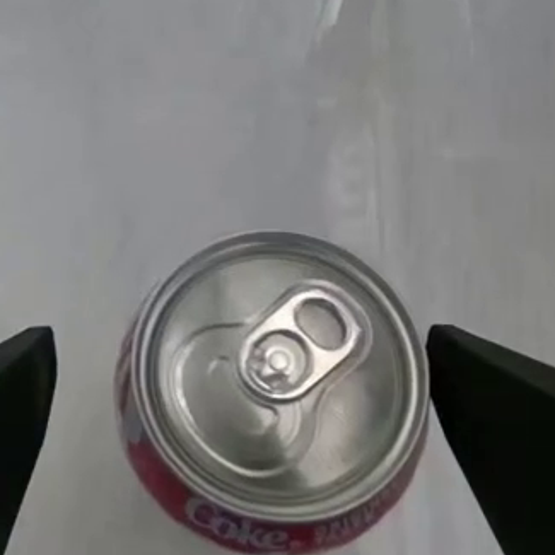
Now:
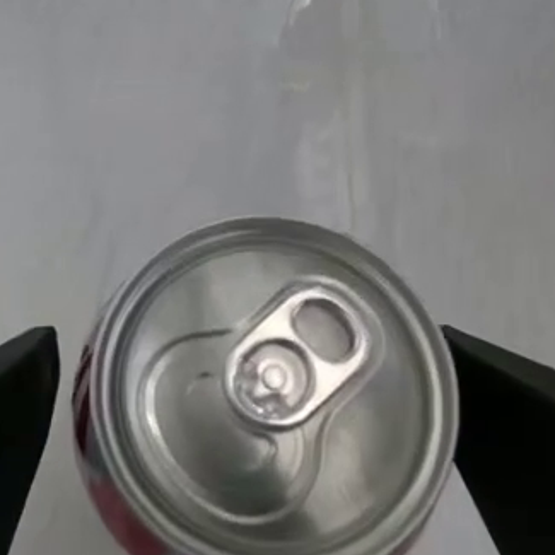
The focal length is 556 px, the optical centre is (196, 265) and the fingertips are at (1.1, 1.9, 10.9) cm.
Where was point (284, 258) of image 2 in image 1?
[290, 265]
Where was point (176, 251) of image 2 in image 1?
[200, 259]
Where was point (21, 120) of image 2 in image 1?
[56, 134]
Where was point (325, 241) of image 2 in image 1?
[325, 252]
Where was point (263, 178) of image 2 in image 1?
[293, 187]
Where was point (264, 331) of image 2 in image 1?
[271, 324]
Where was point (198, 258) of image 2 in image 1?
[219, 264]
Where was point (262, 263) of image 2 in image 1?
[271, 269]
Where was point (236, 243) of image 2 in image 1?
[251, 252]
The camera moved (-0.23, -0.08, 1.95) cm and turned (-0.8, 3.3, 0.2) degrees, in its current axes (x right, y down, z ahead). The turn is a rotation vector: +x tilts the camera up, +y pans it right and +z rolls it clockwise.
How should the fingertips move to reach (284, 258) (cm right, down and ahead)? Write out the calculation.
Same point in image 1: (290, 265)
Lens distortion: small
Corrected for the turn = (290, 265) rotated by (0.8, -3.3, -0.2) degrees = (257, 257)
Disparity in x = 257 - 284 = -27 px
Pixels from centre = 257 - 196 = 61 px
Depth = (focal length * move right - pixels from centre * move ahead) / disparity = (556 * (-0.23) - 61 * 1.95) / (-27) = (-127.88 - 118.95) / (-27) = -246.83 / (-27) = 9.1 cm
Right of the camera = (x - centre x) * depth / focal length = (284 - 196) * 9.1 / 556 = 1.4 cm
Down from the camera = (y - centre y) * depth / focal length = (258 - 265) * 9.1 / 556 = -0.1 cm
From the fingertips = (right, down, depth) - fingertips = (1.4, -0.1, 9.1) - (1.1, 1.9, 10.9) = (0.3, -2.0, -1.8) cm
Would closing now pinch that exact spot? no
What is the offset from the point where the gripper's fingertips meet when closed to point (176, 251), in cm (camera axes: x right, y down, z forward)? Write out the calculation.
Same point in image 1: (200, 259)
Lens distortion: small
Corrected for the turn = (200, 259) rotated by (0.8, -3.3, -0.2) degrees = (168, 251)
Disparity in x = 168 - 176 = -8 px, too small to triangulate
Estimated depth: about 8.9 cm
Right of the camera = (x - centre x) * depth / focal length = (176 - 196) * 8.9 / 556 = -0.3 cm
Down from the camera = (y - centre y) * depth / focal length = (251 - 265) * 8.9 / 556 = -0.2 cm
From the fingertips = (right, down, depth) - fingertips = (-0.3, -0.2, 8.9) - (1.1, 1.9, 10.9) = (-1.4, -2.1, -2.0) cm
Would closing now pinch that exact spot? no
